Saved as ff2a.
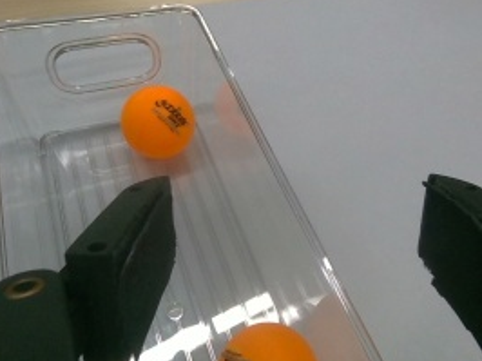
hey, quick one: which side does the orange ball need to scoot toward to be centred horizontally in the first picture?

right

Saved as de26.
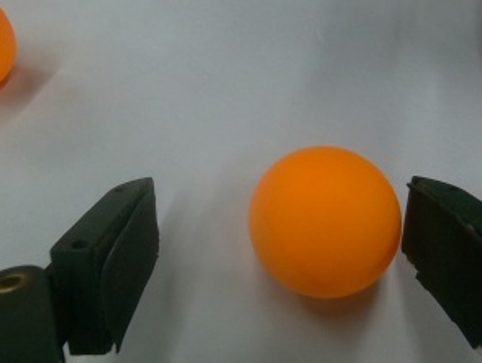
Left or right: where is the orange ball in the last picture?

right

